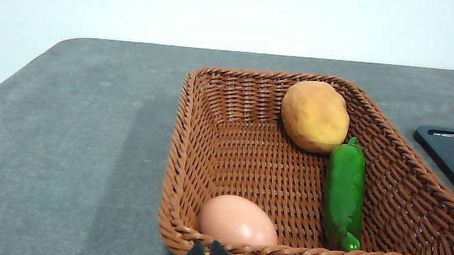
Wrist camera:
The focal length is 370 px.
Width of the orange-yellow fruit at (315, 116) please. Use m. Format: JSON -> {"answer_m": 0.068}
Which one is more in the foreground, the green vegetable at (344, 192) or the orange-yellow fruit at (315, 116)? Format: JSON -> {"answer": "green vegetable"}
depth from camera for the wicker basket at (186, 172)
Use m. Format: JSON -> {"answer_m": 0.262}
